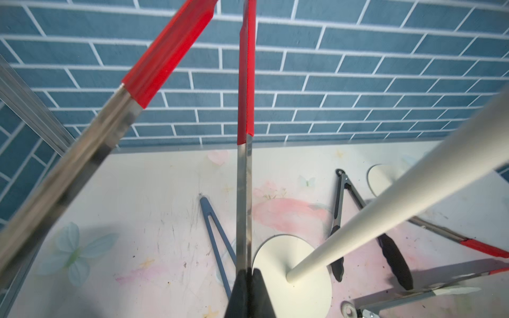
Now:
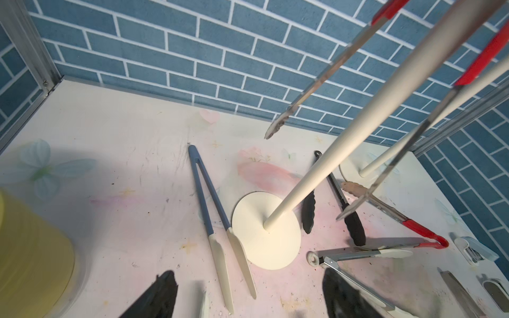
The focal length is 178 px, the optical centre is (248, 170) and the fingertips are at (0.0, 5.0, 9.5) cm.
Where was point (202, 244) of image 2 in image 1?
[223, 311]
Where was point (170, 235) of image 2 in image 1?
[190, 306]
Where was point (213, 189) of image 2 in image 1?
[228, 243]
